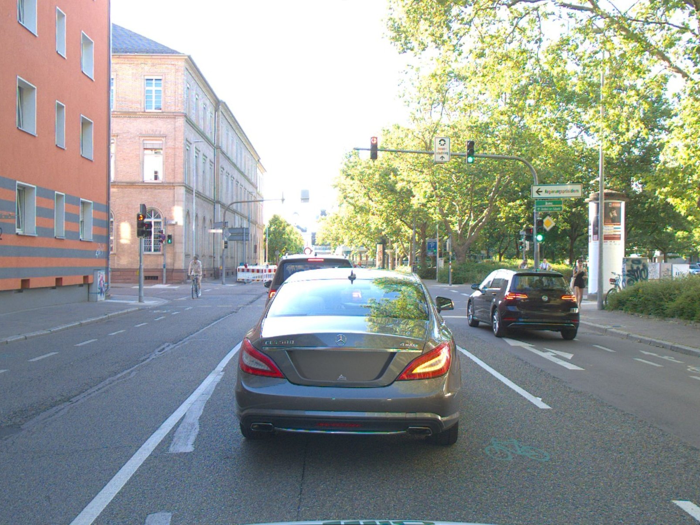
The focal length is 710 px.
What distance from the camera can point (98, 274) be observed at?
25.5 meters

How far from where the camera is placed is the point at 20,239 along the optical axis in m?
19.2

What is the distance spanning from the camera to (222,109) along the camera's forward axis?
57222mm

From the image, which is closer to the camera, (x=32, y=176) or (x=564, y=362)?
(x=564, y=362)

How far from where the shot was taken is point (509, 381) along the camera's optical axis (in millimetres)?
9336

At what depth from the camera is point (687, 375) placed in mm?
10414

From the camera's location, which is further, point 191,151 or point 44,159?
point 191,151

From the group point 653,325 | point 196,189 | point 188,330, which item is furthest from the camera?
point 196,189

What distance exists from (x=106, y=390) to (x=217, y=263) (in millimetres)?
48426

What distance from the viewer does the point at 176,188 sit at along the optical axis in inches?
1728

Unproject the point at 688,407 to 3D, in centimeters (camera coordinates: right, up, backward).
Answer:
(374, -153, -786)

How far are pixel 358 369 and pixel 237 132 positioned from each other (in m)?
64.6

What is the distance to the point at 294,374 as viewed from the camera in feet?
16.8

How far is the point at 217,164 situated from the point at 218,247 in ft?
20.6

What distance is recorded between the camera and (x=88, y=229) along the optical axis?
25.3 metres

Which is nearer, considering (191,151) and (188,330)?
(188,330)

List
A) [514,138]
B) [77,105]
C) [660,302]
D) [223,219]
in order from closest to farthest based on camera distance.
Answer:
[660,302]
[77,105]
[514,138]
[223,219]

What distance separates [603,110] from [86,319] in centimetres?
1669

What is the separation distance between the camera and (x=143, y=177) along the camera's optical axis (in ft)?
144

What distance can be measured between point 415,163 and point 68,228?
31478mm

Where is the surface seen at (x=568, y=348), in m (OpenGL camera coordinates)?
(4.13, -1.54, -13.39)

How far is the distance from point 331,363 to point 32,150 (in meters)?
17.7

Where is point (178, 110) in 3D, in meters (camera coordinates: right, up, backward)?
(-10.73, 9.08, -43.93)
